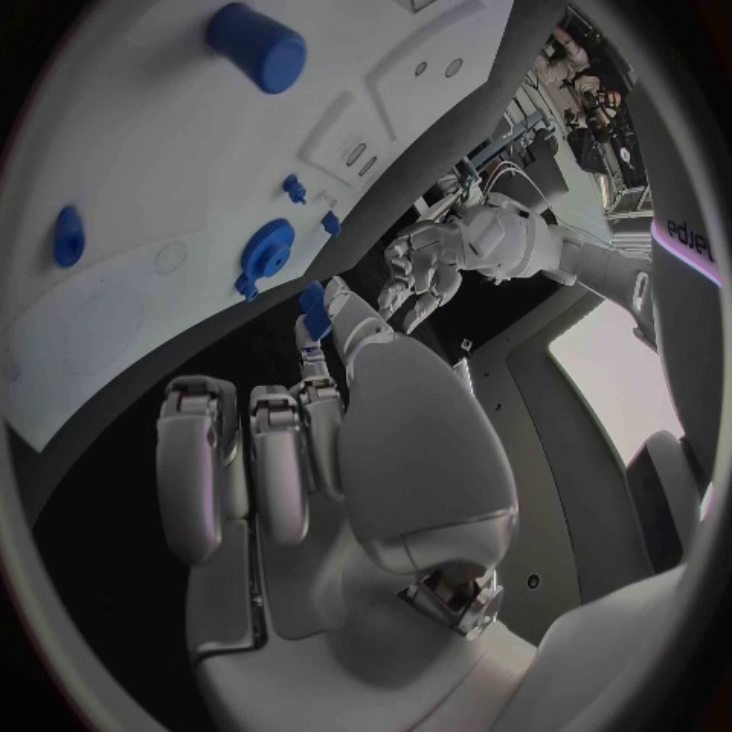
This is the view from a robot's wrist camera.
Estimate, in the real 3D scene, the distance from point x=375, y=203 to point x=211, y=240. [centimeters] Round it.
31 cm
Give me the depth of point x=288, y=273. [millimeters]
287 mm
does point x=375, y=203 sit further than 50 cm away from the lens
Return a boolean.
False
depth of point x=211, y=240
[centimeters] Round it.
11 cm
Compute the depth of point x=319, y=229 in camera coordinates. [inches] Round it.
10 in
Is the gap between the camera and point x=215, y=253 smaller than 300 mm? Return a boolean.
True
